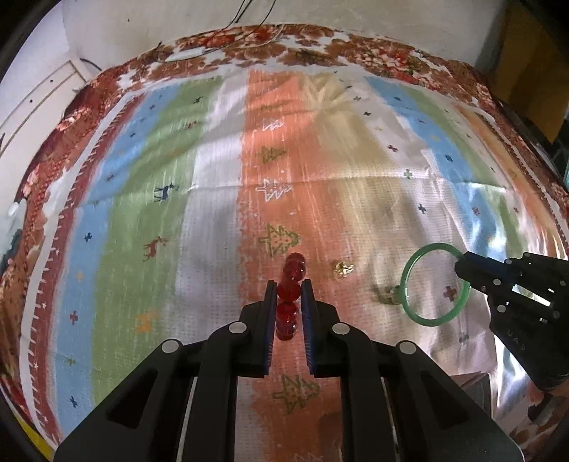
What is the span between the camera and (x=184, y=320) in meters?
0.176

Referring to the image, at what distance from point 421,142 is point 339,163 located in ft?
0.625

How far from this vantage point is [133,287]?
0.188 meters

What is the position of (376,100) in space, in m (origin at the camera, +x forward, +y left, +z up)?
(0.392, -0.196, 0.301)

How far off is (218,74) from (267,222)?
479 millimetres

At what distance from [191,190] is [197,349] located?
228 millimetres

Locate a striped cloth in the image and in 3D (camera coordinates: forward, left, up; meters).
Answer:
(213, 177), at (0.263, 0.097, 0.074)

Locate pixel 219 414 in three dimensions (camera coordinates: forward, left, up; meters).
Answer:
(0.037, 0.016, -0.043)

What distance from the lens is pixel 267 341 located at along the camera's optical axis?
0.070 meters

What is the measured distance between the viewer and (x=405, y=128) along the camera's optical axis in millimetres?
336

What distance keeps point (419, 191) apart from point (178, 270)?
12.53 inches

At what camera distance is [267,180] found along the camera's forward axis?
264 millimetres

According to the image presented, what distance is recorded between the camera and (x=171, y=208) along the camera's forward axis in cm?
23.8

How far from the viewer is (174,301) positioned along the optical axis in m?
0.185

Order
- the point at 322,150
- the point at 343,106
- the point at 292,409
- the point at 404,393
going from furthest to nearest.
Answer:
the point at 343,106 > the point at 322,150 > the point at 292,409 > the point at 404,393

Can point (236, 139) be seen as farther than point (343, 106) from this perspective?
No

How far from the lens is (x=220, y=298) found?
19.1 cm

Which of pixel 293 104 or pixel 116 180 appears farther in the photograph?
pixel 293 104

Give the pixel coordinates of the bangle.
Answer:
(435, 284)

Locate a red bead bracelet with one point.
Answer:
[289,295]

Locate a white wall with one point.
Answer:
(320, 14)
